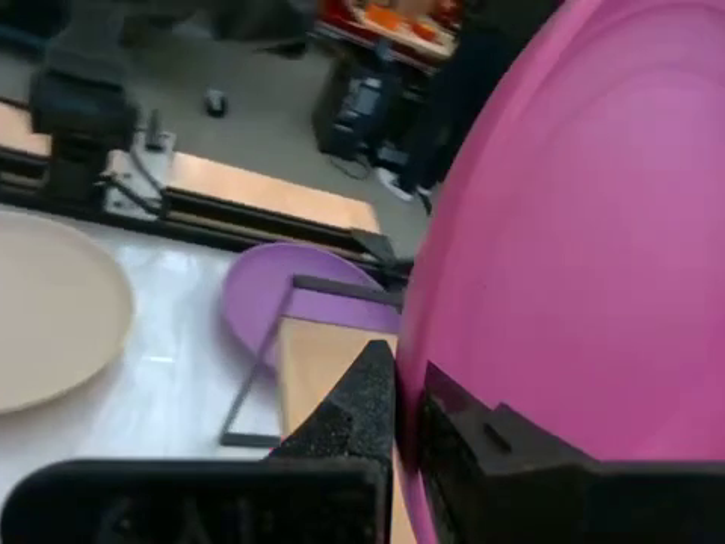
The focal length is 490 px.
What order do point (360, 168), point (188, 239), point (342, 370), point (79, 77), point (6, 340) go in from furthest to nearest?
point (360, 168) → point (188, 239) → point (79, 77) → point (6, 340) → point (342, 370)

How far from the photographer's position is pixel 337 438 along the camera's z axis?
63 millimetres

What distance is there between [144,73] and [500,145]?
2.787 metres

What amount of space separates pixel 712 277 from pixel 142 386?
14.45 inches

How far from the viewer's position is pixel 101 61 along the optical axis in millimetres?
402

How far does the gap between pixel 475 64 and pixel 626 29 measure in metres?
2.474

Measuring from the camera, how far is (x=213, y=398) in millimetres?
394

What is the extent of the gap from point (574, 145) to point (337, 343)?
20.1cm

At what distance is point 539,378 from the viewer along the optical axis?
132 mm

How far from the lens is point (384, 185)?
264.9 cm

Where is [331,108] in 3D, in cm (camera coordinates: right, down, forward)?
(-17.4, -90.1, 268.4)

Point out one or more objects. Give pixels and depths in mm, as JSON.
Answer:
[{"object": "magenta plate", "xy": [645, 228], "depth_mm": 135}]

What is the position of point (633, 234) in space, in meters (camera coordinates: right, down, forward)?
(0.073, -0.010, 0.134)

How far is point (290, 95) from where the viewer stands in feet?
9.743

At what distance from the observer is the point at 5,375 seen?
33.3 centimetres

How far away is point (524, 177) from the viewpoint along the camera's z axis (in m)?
0.113

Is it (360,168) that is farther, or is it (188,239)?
(360,168)

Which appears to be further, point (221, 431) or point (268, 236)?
point (268, 236)
